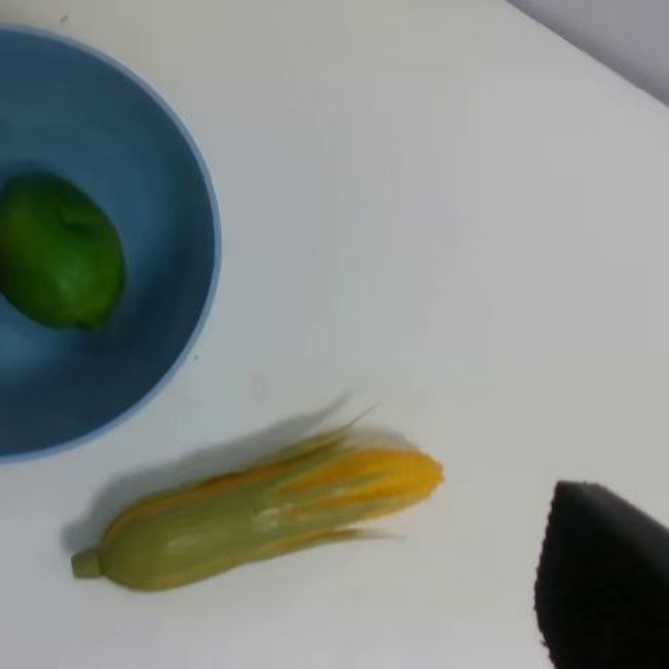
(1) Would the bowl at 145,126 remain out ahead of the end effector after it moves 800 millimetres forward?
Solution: No.
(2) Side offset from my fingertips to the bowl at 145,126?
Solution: 3.2 centimetres to the left.
